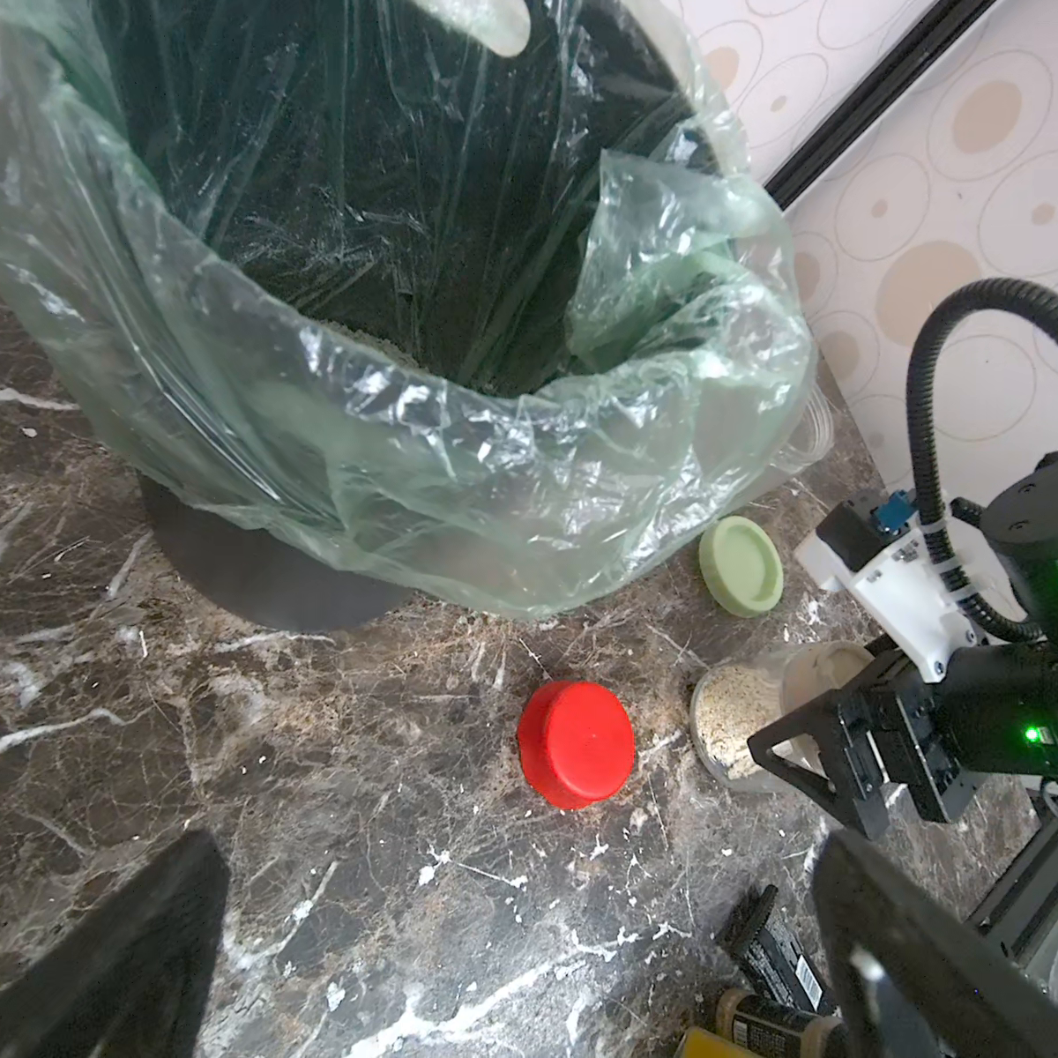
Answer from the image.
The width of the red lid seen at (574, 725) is 2.8 in.
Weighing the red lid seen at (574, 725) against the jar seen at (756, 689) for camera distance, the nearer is the red lid.
